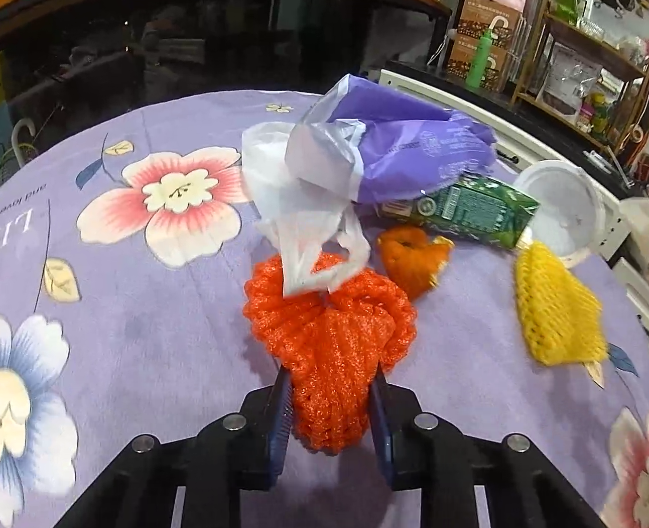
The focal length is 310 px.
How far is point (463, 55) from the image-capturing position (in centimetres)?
74.9

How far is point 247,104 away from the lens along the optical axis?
36.9cm

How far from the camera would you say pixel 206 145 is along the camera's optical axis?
0.904 ft

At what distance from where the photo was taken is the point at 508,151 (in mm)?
616

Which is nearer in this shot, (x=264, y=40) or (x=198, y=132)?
(x=198, y=132)

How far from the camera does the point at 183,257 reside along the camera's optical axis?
0.17m

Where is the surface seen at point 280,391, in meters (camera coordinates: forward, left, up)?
(0.092, 0.014, -0.041)

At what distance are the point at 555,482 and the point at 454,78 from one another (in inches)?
37.85

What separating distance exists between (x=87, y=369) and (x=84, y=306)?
0.04 meters

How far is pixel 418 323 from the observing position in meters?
0.16

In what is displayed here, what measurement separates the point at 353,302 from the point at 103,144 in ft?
1.15

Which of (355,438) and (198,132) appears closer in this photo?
(355,438)

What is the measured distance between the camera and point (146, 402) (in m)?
0.11

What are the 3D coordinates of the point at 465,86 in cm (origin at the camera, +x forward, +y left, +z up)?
(66.0, -36.8, 48.0)

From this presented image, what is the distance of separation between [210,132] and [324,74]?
1.19 metres

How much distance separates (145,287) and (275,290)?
91mm

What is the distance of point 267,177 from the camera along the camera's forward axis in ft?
0.78

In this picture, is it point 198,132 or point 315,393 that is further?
point 198,132

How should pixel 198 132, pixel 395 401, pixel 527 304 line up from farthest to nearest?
pixel 198 132 > pixel 527 304 > pixel 395 401

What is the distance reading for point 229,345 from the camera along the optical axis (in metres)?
0.14

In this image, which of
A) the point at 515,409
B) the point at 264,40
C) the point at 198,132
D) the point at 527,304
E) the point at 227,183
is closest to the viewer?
the point at 515,409

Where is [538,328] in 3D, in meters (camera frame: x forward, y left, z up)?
(0.150, -0.129, -0.037)

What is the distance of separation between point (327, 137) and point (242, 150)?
0.16m
